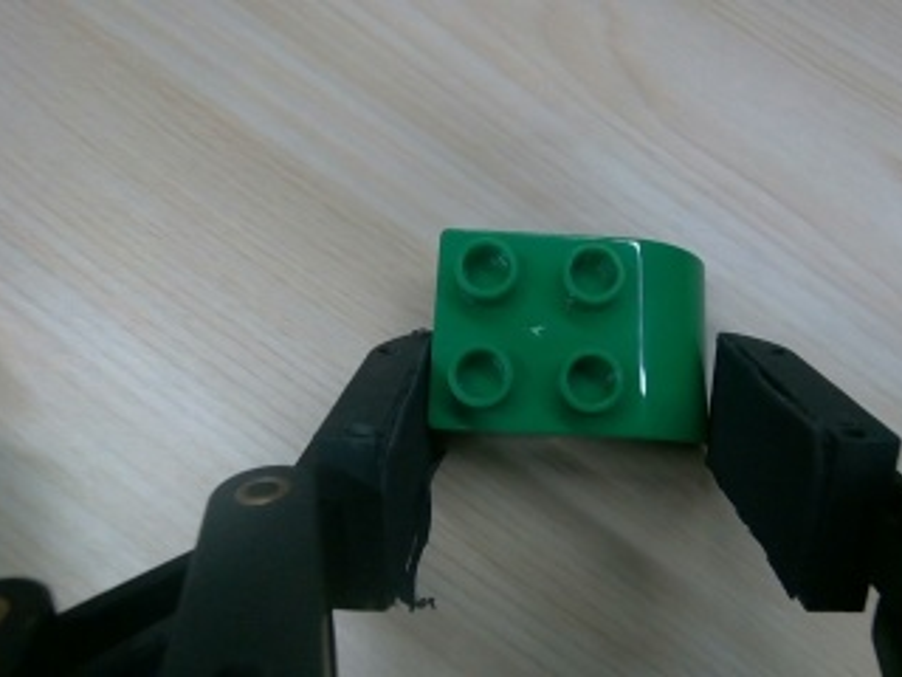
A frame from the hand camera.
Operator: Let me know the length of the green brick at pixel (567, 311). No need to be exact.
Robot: I'd say 4 cm.
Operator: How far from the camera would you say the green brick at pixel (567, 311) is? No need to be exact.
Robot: Its depth is about 9 cm.
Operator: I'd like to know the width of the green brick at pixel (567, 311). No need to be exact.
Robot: That'd be about 3 cm.
